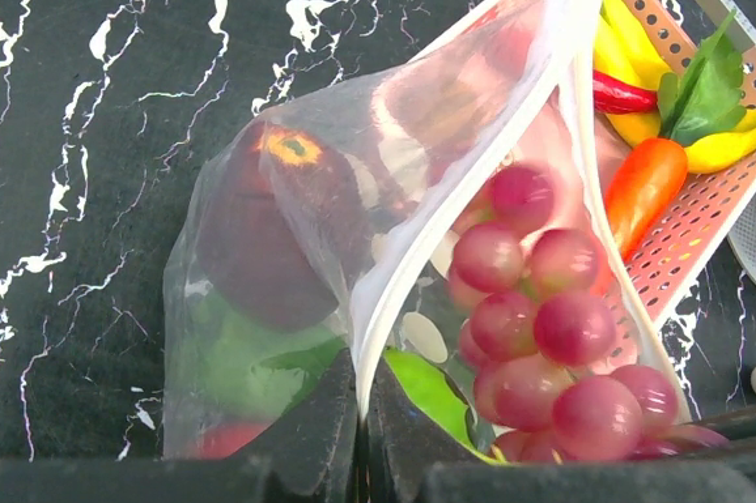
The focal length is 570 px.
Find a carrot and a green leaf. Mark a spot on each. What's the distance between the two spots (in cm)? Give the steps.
Carrot: pixel (642, 190), depth ≈ 39.0 cm
Green leaf: pixel (709, 89), depth ≈ 40.1 cm
Offset in the image plane ≈ 9.2 cm
Depth offset = 40.1 − 39.0 = 1.1 cm
Straight-line distance = √(offset in the image plane² + depth offset²) = √(9.2² + 1.1²) = 9.3 cm
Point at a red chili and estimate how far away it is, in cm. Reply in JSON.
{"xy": [625, 97], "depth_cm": 40.3}
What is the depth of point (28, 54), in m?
0.32
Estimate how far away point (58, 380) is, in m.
0.29
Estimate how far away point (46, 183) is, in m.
0.31
